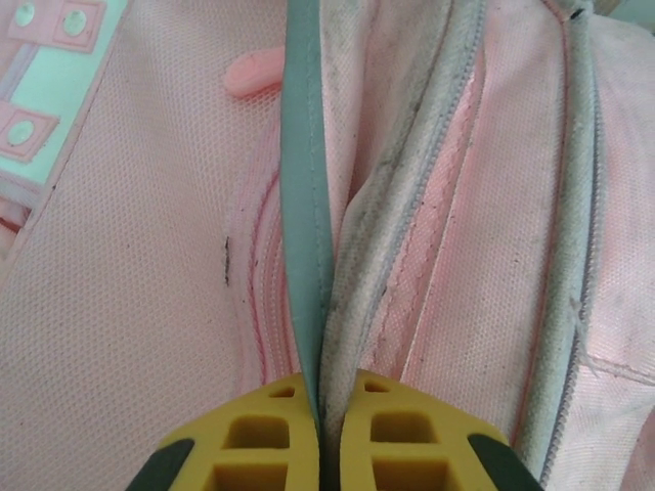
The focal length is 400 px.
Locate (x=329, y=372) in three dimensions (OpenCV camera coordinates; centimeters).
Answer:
(0.1, 2.4, 7.5)

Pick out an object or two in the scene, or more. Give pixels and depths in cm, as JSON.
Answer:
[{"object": "teal strip", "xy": [304, 205], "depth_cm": 8.3}]

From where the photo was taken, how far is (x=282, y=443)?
0.239 ft

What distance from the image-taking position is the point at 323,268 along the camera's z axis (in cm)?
8.2

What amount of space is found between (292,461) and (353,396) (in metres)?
0.02

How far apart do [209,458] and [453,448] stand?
0.04m

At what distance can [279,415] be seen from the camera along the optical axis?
7.1 cm

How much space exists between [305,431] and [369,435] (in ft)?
0.04

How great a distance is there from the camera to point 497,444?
6.0cm

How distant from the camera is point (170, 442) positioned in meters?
0.06

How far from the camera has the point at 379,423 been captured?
0.235 ft

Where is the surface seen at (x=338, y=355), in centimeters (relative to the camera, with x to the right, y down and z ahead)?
(0.3, 2.1, 7.5)

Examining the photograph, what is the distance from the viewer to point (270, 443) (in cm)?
7.2

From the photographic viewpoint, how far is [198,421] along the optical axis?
6.9 centimetres
